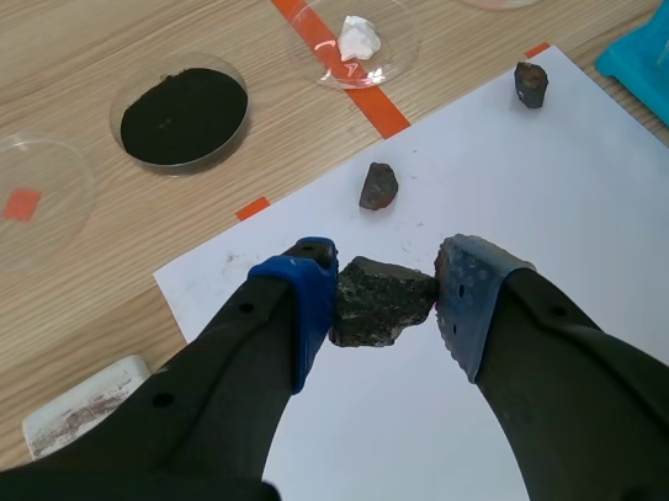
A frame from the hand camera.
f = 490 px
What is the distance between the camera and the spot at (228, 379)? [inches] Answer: approx. 3.3 inches
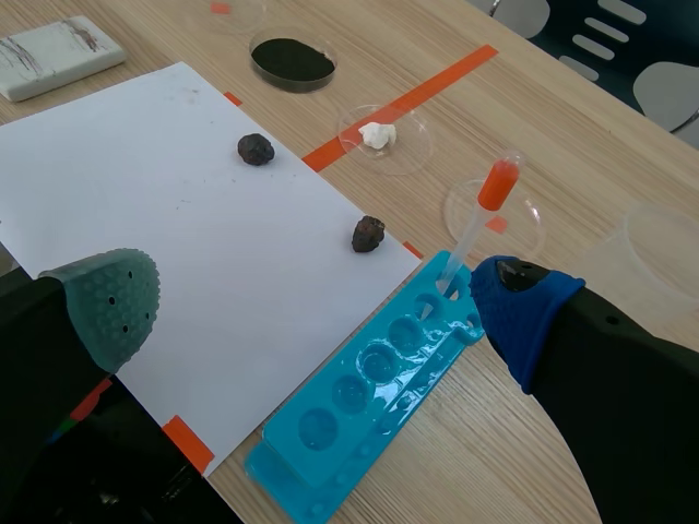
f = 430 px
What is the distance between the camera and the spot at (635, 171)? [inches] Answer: approx. 18.1 inches
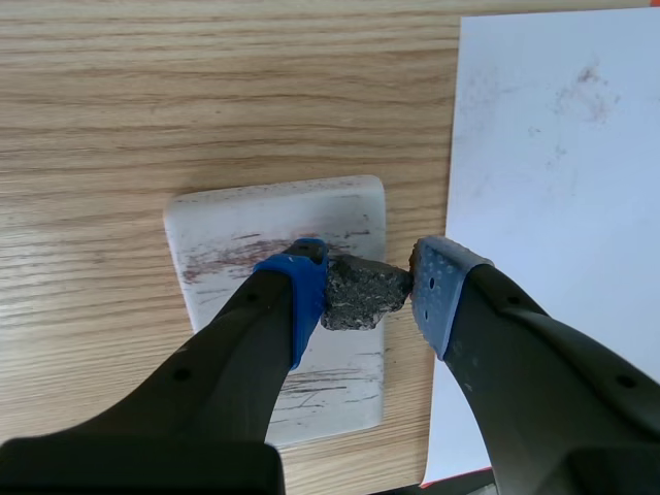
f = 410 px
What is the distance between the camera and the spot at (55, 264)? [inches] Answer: approx. 4.8 inches
